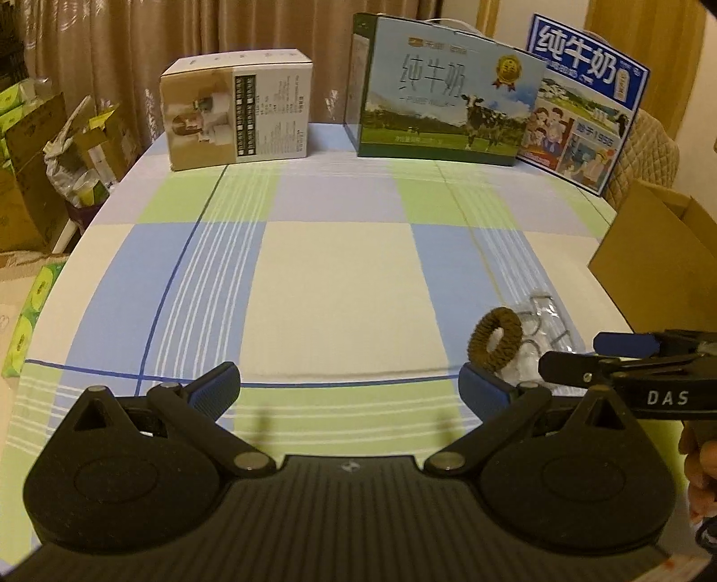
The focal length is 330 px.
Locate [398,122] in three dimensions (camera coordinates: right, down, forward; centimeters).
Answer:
(6.2, -21.6, 40.4)

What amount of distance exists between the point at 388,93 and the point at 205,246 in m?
0.287

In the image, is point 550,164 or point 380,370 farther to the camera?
point 550,164

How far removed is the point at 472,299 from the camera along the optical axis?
27.5cm

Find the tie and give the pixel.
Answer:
(495,340)

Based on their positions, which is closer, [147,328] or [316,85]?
[147,328]

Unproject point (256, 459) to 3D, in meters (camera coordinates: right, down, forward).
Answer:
(-0.019, 0.036, 0.060)

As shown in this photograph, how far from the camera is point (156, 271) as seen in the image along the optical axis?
0.836ft

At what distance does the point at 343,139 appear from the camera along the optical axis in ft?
1.539

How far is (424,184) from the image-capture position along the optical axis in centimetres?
40.0

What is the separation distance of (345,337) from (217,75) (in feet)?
1.034

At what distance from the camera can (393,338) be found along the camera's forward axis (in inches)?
9.43

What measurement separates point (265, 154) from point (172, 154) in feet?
0.397

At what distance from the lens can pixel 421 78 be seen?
36.0 cm

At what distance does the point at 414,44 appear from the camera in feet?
1.064

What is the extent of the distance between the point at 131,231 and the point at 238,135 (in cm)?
17.3

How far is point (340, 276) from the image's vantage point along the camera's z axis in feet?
0.907

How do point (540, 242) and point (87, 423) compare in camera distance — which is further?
point (540, 242)
